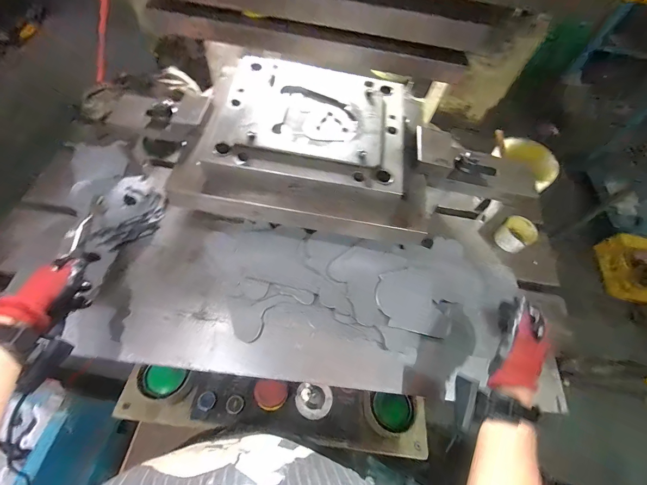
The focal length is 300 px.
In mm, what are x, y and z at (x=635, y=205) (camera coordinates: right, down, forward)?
(1835, -216, 1780)

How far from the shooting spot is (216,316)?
1.789 ft

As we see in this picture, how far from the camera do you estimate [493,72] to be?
73.4 centimetres

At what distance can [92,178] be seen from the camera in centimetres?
63.5

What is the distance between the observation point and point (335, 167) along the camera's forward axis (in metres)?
0.49

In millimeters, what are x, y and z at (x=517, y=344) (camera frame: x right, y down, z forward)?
(269, 142, 421)

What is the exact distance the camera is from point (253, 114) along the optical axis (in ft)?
1.70

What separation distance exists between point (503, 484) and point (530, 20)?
822 mm

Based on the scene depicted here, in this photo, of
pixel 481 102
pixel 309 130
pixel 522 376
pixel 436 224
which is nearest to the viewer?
pixel 522 376

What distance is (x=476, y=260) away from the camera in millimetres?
633

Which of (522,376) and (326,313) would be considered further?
(326,313)

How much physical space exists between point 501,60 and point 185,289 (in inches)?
34.02

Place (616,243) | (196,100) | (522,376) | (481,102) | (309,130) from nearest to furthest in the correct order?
(522,376) → (309,130) → (196,100) → (481,102) → (616,243)

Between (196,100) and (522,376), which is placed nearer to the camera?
(522,376)

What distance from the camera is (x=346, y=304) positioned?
1.791 ft

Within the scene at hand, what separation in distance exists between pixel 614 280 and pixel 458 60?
2026 mm

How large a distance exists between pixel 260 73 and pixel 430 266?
497mm

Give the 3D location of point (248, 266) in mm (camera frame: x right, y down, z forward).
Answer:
(-142, 45, 569)

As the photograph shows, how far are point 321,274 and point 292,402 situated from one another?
247 mm

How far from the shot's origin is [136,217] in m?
0.58

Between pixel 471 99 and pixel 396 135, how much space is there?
0.42 metres

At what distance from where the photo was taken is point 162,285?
56.5 centimetres

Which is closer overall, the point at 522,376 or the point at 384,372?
the point at 522,376
